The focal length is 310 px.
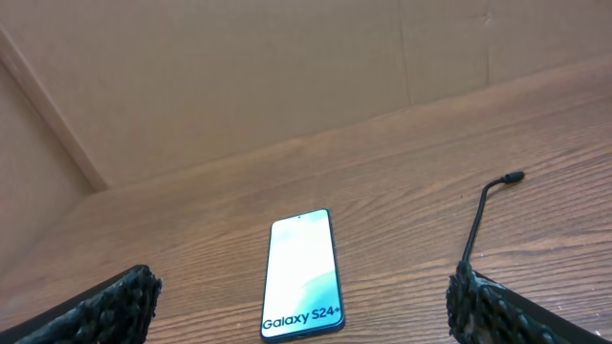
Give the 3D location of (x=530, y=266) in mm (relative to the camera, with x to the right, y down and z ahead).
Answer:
(186, 78, 256)

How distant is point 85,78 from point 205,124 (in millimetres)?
230

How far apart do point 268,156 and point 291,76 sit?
6.05 inches

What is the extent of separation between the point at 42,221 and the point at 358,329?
2.186 feet

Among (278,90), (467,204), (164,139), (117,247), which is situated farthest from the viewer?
(164,139)

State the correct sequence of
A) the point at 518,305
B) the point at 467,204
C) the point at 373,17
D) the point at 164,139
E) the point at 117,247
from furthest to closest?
the point at 164,139, the point at 373,17, the point at 117,247, the point at 467,204, the point at 518,305

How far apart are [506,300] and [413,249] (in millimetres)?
246

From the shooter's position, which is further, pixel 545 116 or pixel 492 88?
pixel 492 88

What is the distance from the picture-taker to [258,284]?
32.7 centimetres

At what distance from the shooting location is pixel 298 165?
1.730 feet

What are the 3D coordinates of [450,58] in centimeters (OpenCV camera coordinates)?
(26.1, -20.6, 56.0)

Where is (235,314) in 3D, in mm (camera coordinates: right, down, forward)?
(-69, 139, 302)

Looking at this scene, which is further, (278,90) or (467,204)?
(278,90)

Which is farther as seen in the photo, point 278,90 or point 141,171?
point 141,171

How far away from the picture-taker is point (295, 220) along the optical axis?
15.21 inches

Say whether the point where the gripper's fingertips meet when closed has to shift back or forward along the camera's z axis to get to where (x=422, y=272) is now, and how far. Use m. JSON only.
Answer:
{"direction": "forward", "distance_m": 0.186}

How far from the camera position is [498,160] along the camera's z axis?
1.265 ft

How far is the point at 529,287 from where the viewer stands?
0.242 m

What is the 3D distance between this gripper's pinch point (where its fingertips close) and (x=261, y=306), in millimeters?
232

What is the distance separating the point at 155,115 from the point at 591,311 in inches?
26.32

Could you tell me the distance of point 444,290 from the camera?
26.1 centimetres

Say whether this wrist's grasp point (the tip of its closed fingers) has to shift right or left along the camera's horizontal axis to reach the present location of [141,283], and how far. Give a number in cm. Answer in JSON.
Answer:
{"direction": "left", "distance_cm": 4.6}

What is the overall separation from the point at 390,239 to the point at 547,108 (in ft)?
1.110

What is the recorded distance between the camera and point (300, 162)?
53.2 centimetres

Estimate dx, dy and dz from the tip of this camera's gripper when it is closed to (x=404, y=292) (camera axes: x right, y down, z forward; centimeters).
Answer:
(8.6, 7.1, 17.4)

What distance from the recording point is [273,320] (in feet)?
0.894

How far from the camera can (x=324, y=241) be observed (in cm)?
33.9
